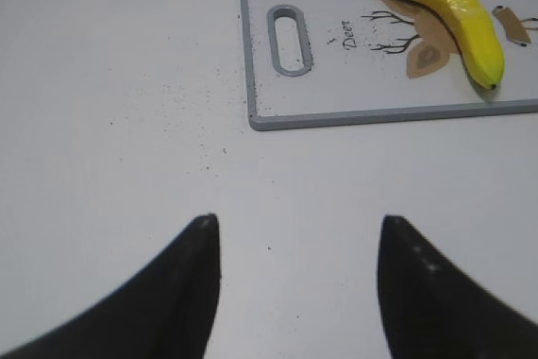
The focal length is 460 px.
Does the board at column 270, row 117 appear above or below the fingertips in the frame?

In the frame, the board at column 270, row 117 is above the fingertips.

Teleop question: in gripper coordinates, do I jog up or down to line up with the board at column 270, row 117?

It's down in the gripper's frame.

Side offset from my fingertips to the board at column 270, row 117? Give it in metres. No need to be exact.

I'd say 0.02 m left.

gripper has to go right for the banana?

yes

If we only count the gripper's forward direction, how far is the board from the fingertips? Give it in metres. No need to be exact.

0.30 m along the approach axis.

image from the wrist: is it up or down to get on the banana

Move up in the image.

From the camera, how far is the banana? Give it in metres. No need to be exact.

Estimated at 0.46 m.

